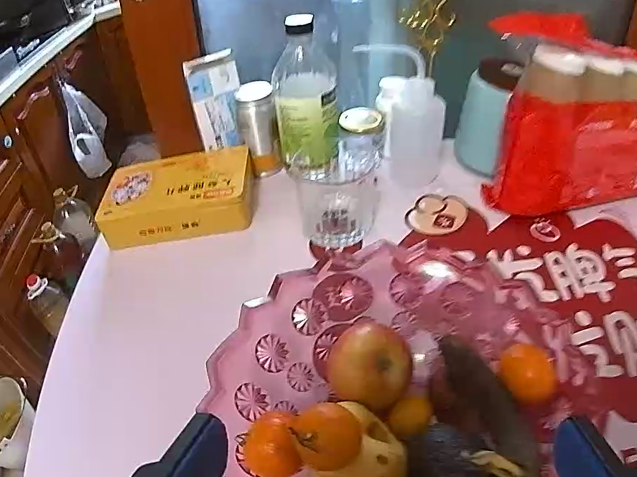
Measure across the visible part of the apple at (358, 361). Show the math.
Physical size: about 6.1 cm
Endpoints: (331, 351), (410, 380)
Apparent size = sqrt((410 - 331)^2 + (380 - 351)^2) = 84 px
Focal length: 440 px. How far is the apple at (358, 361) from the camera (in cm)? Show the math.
Distance from the camera = focal length * physical size / apparent size = 440 * 6.1 / 84 = 32.0 cm
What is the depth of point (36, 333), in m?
1.046
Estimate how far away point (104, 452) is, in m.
0.304
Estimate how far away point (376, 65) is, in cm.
52.7
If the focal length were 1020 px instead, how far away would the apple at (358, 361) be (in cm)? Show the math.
Distance from the camera = focal length * physical size / apparent size = 1020 * 6.1 / 84 = 74.1 cm
